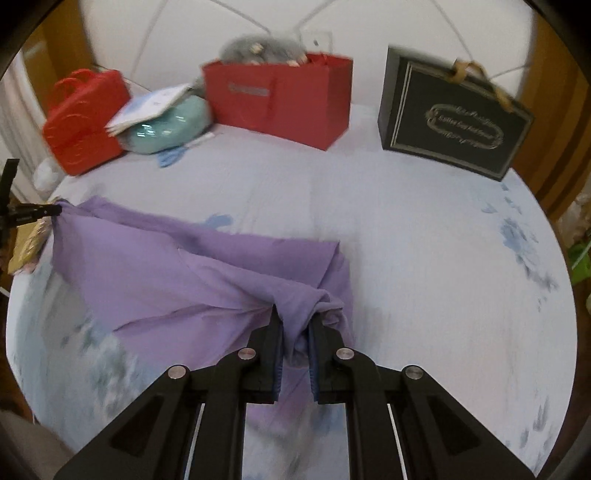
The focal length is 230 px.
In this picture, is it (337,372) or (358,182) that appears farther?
(358,182)

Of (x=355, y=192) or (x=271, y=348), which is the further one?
(x=355, y=192)

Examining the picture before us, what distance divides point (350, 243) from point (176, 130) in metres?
0.37

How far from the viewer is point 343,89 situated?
291mm

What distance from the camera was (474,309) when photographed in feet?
0.67

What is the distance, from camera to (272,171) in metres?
0.33

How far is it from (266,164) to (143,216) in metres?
0.21

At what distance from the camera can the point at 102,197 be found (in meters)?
0.35

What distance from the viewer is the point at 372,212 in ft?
0.92

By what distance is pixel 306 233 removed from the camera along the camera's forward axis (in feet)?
0.89

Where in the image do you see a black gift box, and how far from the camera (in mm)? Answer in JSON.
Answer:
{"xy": [451, 115], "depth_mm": 247}

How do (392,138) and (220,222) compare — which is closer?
(220,222)

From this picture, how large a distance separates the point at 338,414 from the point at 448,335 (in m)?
0.14

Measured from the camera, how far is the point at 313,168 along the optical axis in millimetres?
329

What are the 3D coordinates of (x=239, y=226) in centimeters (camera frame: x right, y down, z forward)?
(-7.0, -2.9, 28.1)

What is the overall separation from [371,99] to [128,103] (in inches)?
24.45

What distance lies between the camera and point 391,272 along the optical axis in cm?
23.8

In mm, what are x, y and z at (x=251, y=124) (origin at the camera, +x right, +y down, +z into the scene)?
(-81, -239, 378)

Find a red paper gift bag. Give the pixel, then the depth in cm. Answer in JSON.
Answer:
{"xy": [277, 96], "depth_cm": 29.6}
